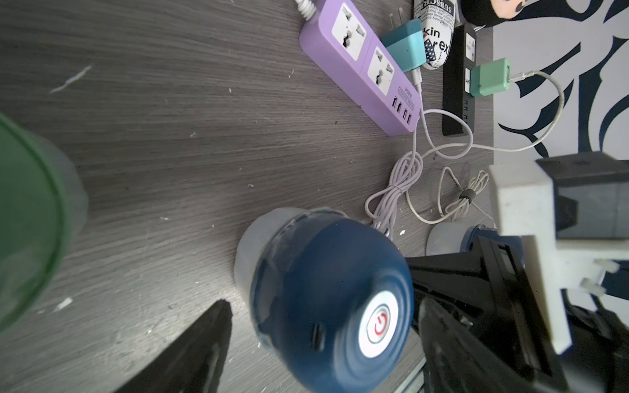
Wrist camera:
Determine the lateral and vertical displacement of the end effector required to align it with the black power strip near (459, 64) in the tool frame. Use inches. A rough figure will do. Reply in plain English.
9 inches right and 4 inches up to line up with the black power strip near (459, 64).
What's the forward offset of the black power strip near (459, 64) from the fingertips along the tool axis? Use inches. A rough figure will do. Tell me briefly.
Approx. 13 inches.
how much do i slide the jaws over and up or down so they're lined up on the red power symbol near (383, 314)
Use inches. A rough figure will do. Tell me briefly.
I'd say 1 inch right and 0 inches down.
